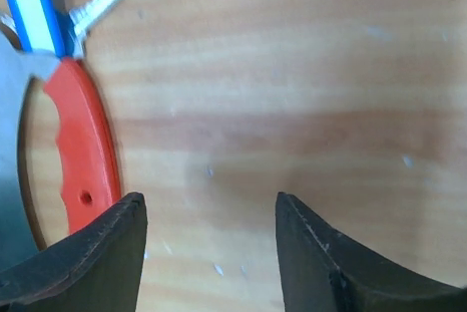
(1) Quick one: lateral offset from the jaws to the red grip at 83,138 (centimetres)? A rough figure will do. Just the number. Count right as positive.
Solution: -5
(2) After going 1.6 cm forward, am I still short of the red grip at 83,138?
Solution: yep
